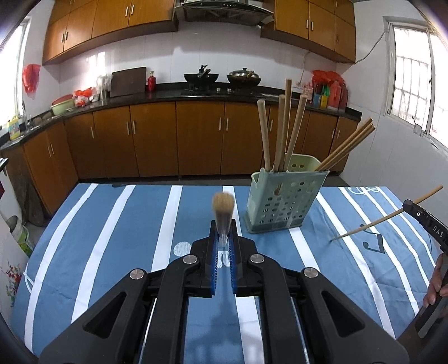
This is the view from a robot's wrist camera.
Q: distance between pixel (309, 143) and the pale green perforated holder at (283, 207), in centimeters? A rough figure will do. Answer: 148 cm
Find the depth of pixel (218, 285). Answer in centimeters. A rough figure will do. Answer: 23 cm
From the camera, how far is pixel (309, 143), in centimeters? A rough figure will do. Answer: 152 cm
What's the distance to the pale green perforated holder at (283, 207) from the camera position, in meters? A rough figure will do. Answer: 0.30 m
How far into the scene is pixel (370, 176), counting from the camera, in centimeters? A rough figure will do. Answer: 136 cm
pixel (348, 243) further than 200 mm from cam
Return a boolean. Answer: True
